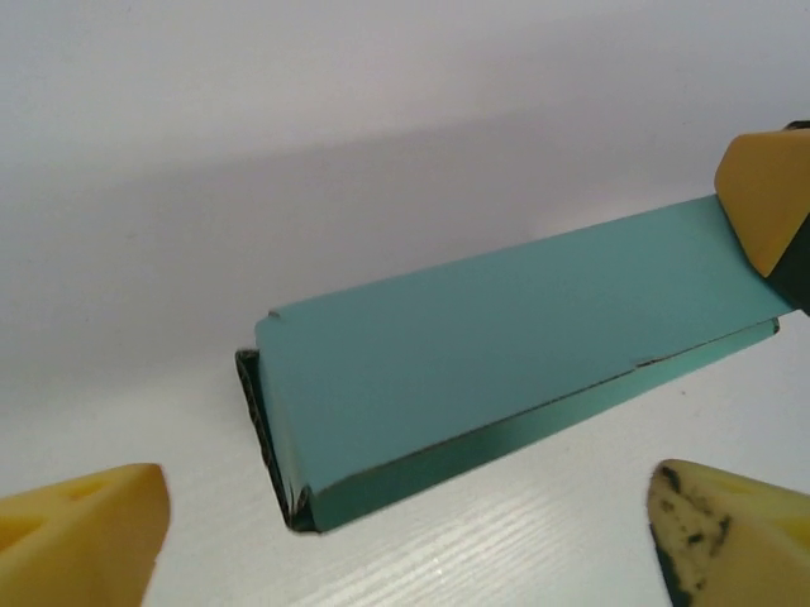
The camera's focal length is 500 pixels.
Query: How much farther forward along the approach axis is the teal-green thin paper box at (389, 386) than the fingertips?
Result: Roughly 0.024 m.
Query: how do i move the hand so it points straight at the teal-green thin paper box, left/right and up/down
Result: Slide 0.005 m left and 0.006 m up.
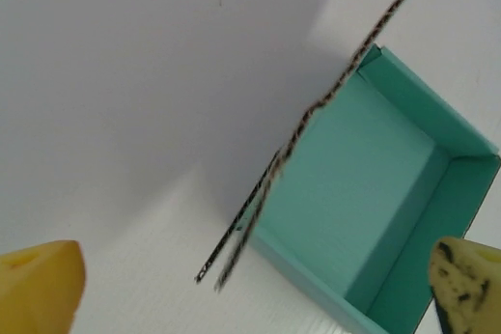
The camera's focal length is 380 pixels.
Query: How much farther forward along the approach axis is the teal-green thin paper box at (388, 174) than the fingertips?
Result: Roughly 0.157 m.
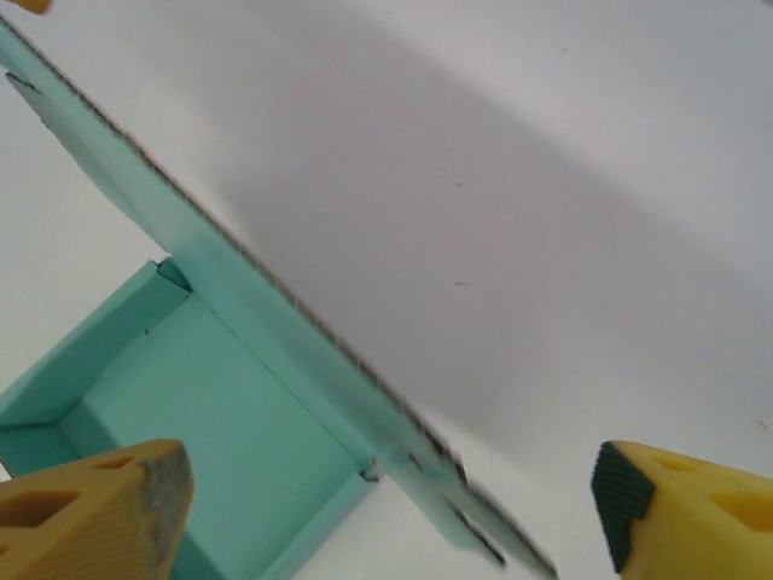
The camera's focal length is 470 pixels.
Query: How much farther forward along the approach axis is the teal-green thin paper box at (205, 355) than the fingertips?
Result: Roughly 0.145 m.
